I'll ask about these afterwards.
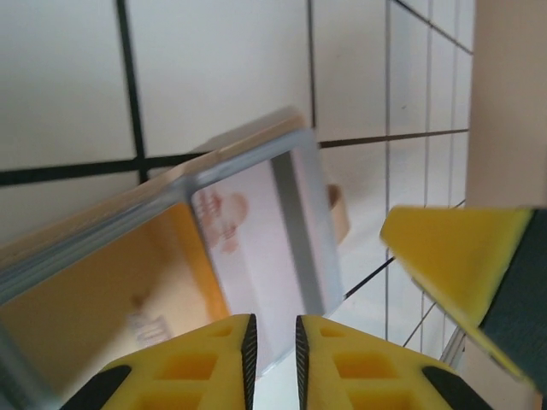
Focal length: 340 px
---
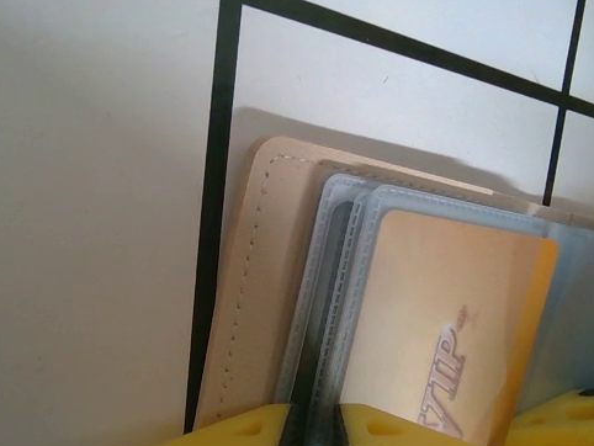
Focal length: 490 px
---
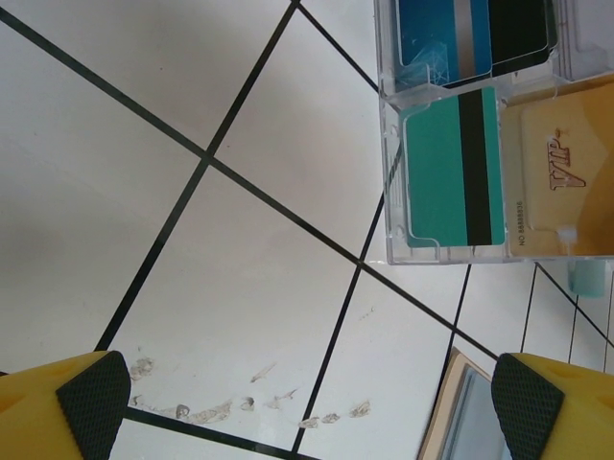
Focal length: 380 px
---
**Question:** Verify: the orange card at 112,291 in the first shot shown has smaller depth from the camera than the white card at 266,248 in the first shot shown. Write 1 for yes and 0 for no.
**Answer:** 1

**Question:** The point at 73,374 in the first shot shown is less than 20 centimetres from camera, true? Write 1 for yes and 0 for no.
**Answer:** 1

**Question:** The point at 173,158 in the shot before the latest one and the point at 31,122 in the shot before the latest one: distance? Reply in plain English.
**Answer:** distance from the point at 173,158 in the shot before the latest one to the point at 31,122 in the shot before the latest one is roughly 2.1 centimetres

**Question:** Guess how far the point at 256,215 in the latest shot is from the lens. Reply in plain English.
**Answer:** From the lens, the point at 256,215 in the latest shot is about 17.2 centimetres away.

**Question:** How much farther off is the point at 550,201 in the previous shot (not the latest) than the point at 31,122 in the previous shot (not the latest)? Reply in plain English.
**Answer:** The depth of the point at 550,201 in the previous shot (not the latest) minus the depth of the point at 31,122 in the previous shot (not the latest) comes out to 6.8 centimetres.

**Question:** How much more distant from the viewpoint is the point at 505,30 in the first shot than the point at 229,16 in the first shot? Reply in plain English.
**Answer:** The depth gap between the point at 229,16 in the first shot and the farther point at 505,30 in the first shot is 34.2 centimetres.

